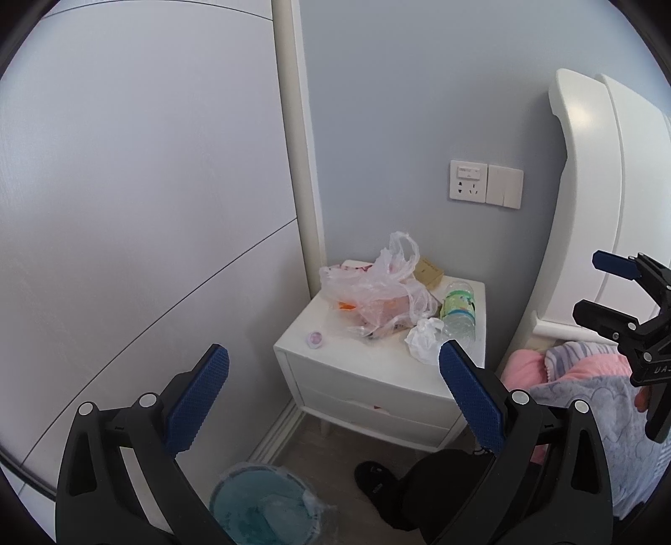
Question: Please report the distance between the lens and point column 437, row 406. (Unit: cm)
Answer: 37.0 cm

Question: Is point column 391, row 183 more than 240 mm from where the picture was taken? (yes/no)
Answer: yes

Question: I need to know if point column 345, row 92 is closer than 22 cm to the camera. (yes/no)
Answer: no

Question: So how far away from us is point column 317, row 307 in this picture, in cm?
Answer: 56.0 cm

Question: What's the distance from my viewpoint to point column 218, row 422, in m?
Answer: 0.509 m

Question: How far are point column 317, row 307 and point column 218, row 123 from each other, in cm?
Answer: 42.9 cm

